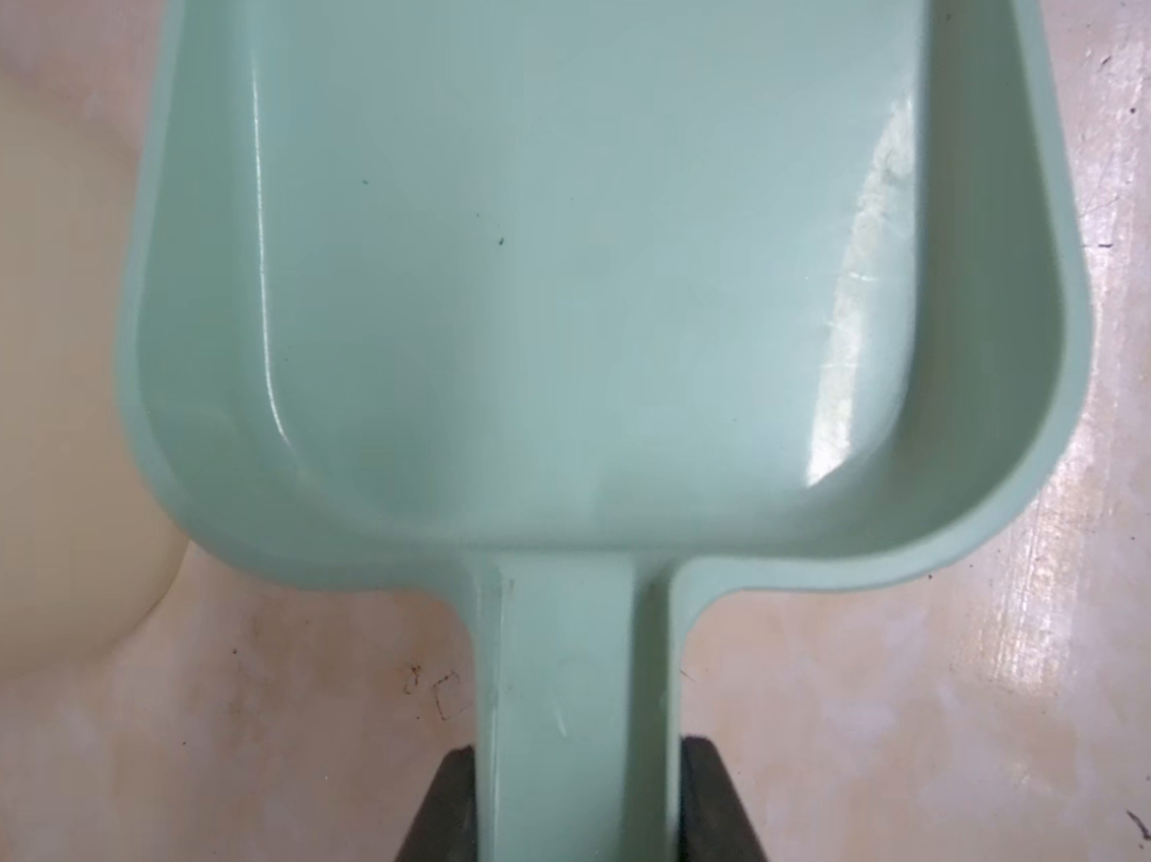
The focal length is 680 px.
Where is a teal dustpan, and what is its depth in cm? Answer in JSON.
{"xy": [606, 322], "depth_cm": 12.1}
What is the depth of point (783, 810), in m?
0.208
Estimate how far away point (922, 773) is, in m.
0.200
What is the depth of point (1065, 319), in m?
0.091
